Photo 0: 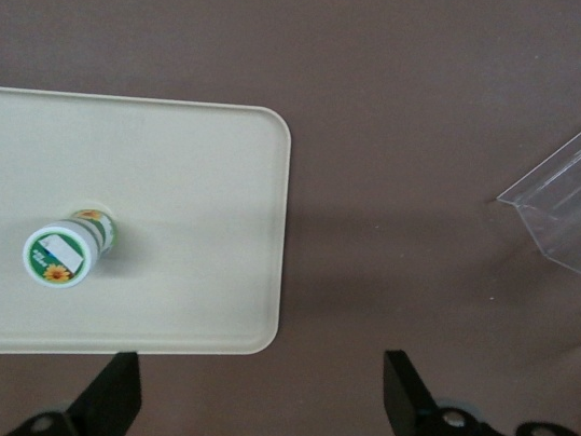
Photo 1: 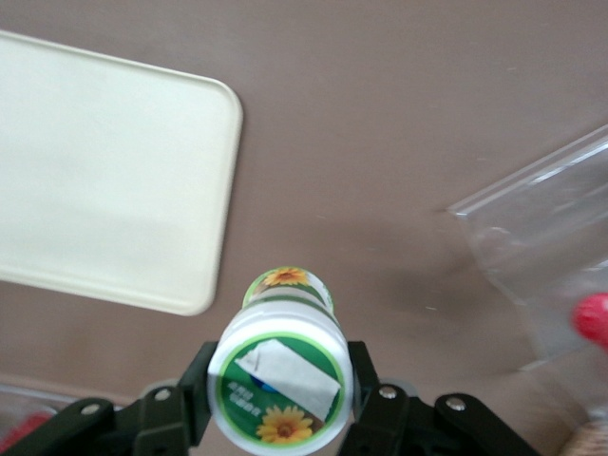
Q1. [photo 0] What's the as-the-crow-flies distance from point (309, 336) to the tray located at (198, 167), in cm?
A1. approximately 22.8 cm

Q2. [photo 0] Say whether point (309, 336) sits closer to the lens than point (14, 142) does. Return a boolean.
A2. false

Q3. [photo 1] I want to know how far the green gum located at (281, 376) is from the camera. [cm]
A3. approximately 12.8 cm

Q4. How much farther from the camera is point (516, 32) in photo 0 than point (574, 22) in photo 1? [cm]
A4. 7.1 cm

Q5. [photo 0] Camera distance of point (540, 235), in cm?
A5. approximately 49.2 cm

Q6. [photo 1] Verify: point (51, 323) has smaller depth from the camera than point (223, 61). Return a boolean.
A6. false

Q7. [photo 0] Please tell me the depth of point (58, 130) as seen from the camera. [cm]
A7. approximately 40.0 cm

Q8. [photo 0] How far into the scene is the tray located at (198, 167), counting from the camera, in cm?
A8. approximately 42.4 cm

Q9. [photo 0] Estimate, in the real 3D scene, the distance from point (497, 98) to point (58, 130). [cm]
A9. approximately 45.8 cm

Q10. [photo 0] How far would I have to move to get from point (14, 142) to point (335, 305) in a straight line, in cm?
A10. approximately 37.2 cm

